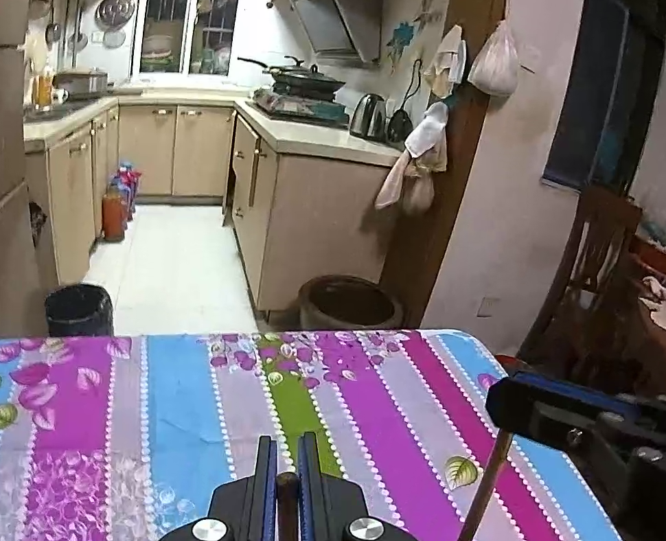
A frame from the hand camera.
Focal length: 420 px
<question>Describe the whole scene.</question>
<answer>A surface covered in a colourful cloth is in the foreground, with a kitchen behind it. The kitchen has light wood-coloured cabinets, a pale floor, and a pan and a kettle on the right-hand counter. Bags and cloths hang by the edge of the kitchen, and a dark wooden chair stands on the right.</answer>
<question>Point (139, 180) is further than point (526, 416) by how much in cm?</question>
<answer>255.5 centimeters</answer>
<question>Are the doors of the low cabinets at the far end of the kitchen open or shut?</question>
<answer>They are shut.</answer>
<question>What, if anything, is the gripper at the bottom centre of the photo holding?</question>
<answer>There is a thin brown stick-like object between its jaws.</answer>
